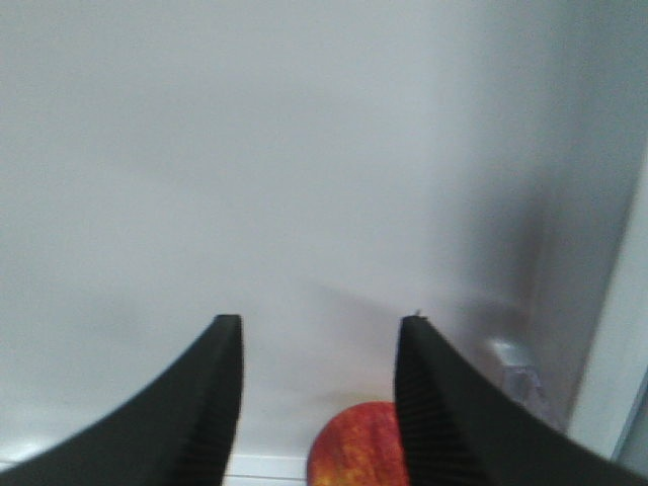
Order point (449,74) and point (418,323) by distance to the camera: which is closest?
Point (418,323).
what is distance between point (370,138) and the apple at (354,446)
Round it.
0.12 m.
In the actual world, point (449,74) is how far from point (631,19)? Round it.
0.06 m.
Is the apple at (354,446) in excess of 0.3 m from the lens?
Nope.
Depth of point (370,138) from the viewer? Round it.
0.19 m.
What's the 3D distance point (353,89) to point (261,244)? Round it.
0.07 m.
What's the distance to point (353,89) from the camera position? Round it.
0.18 m.
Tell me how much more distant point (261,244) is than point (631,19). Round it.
0.06 m.
